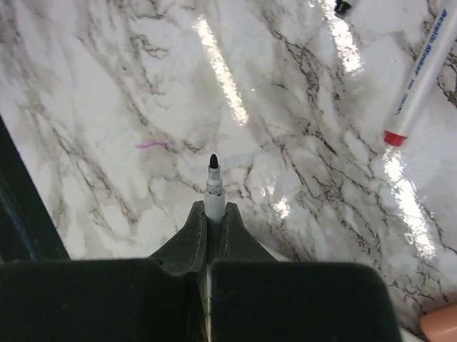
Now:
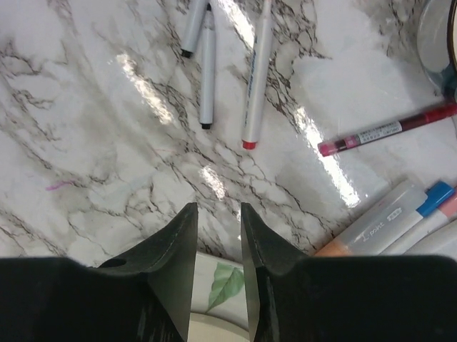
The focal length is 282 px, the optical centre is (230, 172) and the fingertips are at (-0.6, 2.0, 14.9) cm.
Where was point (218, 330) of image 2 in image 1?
out of view
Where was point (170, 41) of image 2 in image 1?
out of view
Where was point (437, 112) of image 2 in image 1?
out of view
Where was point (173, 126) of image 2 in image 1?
[297, 100]
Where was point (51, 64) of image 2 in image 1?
[177, 8]
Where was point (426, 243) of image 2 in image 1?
out of view
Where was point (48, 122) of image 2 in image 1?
[157, 73]
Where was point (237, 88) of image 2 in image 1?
[397, 63]
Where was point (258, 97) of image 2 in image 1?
[431, 74]
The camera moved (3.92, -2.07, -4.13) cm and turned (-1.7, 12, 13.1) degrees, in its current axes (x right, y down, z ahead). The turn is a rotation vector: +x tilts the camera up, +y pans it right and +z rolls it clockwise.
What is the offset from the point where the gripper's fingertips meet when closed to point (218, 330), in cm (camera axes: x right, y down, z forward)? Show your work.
In image 1: out of view, so can't triangulate
Estimated depth ≈ 27.6 cm
Right of the camera ≈ -1.2 cm
Down from the camera ≈ 15.7 cm
Offset = (right, down, depth) - fingertips = (-1.2, 15.7, 27.6) - (-0.6, 2.0, 14.9) = (-0.6, 13.7, 12.7) cm
Between the fingers? no
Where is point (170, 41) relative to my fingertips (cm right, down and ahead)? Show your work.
In image 1: out of view, so can't triangulate
Estimated depth ≈ 20.9 cm
Right of the camera = (x - centre x) × depth / focal length = (170 - 230) × 20.9 / 282 = -4.4 cm
Down from the camera = (y - centre y) × depth / focal length = (41 - 172) × 20.9 / 282 = -9.7 cm
Offset = (right, down, depth) - fingertips = (-4.4, -9.7, 20.9) - (-0.6, 2.0, 14.9) = (-3.8, -11.7, 6.0) cm
Between the fingers? no
